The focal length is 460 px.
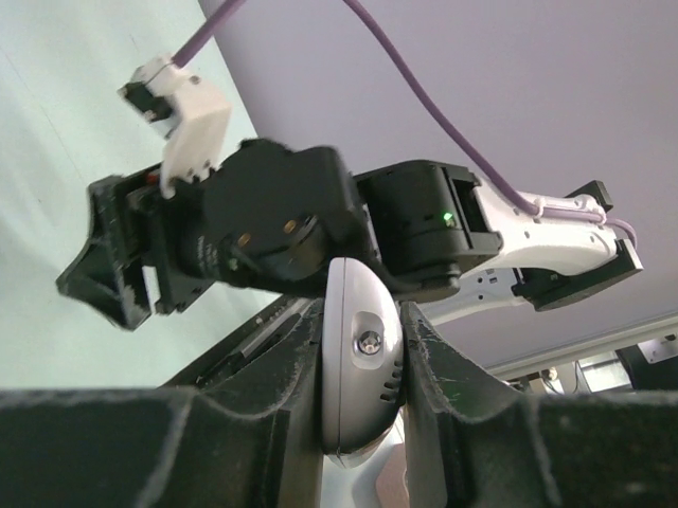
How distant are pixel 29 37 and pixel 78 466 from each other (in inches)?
21.72

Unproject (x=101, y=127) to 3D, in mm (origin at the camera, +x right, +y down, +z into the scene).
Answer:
(-250, -134, 498)

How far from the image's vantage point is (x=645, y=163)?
0.707 meters

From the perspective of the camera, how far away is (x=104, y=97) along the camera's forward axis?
51.8 cm

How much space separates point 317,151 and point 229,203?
48 millimetres

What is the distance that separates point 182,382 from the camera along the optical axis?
18.69 inches

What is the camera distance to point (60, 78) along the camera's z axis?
0.473 m

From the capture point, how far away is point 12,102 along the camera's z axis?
0.413 meters

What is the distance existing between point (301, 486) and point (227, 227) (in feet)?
0.500

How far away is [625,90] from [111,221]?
0.762 meters

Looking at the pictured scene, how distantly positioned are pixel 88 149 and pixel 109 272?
0.226 m

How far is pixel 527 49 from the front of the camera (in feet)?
2.353

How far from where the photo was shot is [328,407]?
0.324 ft

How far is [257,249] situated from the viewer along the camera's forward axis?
0.682 feet

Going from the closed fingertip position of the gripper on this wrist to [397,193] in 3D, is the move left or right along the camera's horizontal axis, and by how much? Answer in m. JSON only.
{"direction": "right", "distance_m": 0.027}

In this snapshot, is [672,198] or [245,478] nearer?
[245,478]

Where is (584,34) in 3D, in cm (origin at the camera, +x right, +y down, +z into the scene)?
(38.8, -34.8, 68.9)

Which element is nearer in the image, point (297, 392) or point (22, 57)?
point (297, 392)

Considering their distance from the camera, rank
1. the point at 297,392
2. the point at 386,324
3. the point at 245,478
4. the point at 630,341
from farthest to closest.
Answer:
1. the point at 630,341
2. the point at 386,324
3. the point at 297,392
4. the point at 245,478

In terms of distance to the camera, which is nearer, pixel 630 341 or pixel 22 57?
pixel 22 57

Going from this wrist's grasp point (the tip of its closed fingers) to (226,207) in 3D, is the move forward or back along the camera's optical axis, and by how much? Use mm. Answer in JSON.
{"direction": "forward", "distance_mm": 69}

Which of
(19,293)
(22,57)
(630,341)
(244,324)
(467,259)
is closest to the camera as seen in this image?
(467,259)

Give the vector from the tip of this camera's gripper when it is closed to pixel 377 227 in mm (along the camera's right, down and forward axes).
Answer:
(15, -36, 132)

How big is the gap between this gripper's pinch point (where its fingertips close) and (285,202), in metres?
0.083

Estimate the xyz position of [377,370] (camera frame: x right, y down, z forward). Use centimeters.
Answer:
(0.9, 2.6, 10.0)

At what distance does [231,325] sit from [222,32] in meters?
0.576

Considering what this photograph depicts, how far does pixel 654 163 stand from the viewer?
2.308ft
